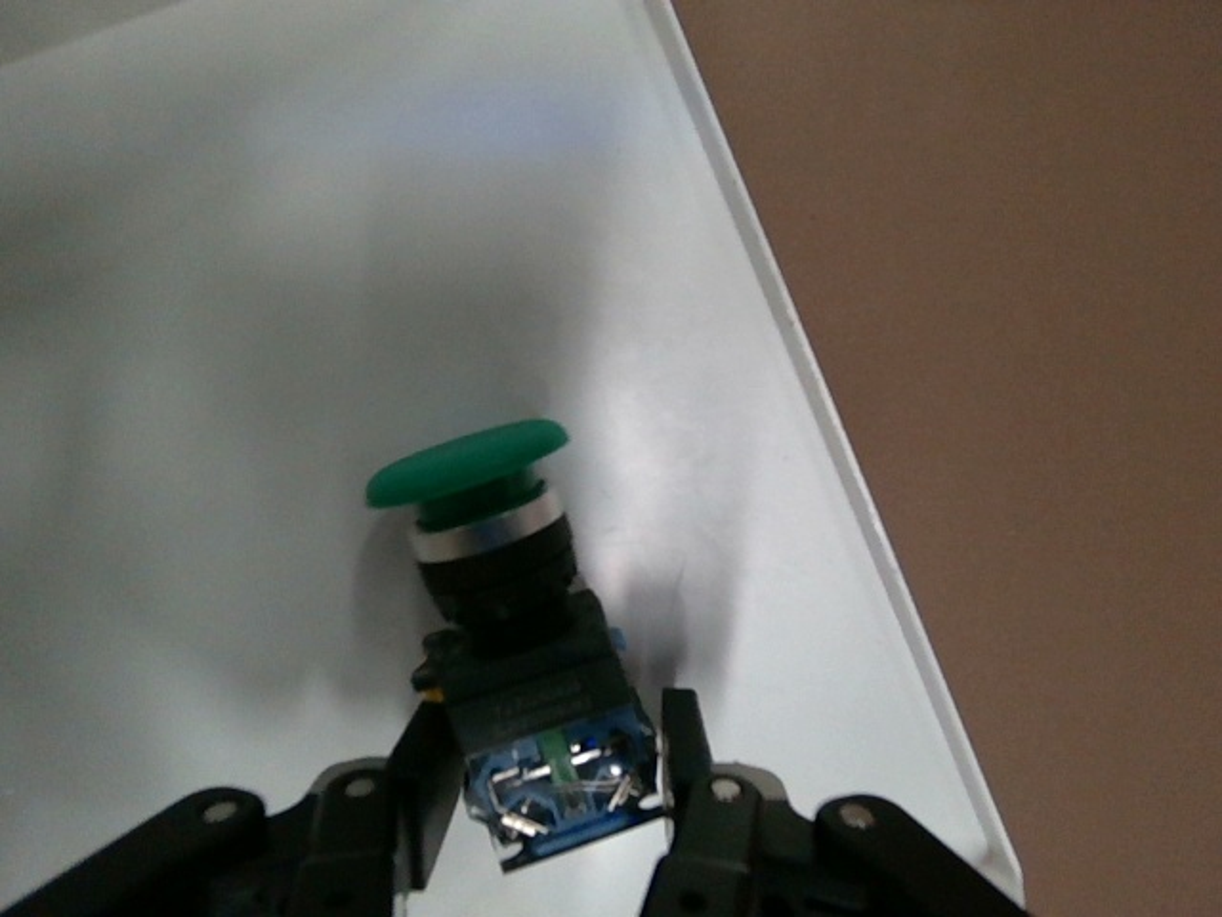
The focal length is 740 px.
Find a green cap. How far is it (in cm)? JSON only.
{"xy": [478, 476], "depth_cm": 14.4}
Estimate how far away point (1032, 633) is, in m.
0.232
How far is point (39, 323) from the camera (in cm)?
16.2
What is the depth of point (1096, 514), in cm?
23.4
